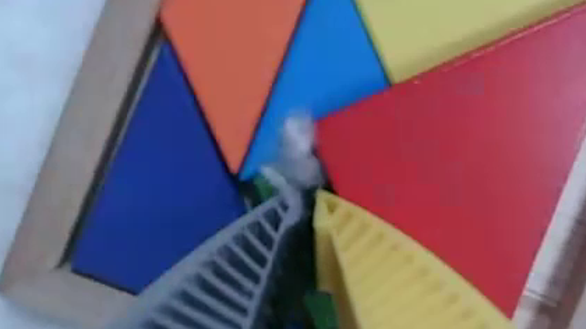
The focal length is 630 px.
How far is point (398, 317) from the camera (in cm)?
9.0
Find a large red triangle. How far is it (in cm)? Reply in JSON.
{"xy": [490, 152], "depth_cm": 12.0}
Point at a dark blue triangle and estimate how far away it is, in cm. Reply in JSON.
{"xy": [162, 200], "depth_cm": 12.3}
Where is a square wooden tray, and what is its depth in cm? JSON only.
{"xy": [129, 11], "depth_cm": 12.1}
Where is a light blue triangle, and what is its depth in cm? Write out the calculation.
Location: (324, 69)
Opposite edges: (283, 64), (365, 96)
Size in pixels = √((365 − 283)² + (96 − 64)²) = 88 px
Real size ≈ 1.7 cm
Distance = focal length × real size / size in pixels = 630 × 1.7 / 88 = 12.2 cm
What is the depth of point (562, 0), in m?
0.125
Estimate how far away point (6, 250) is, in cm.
12.9
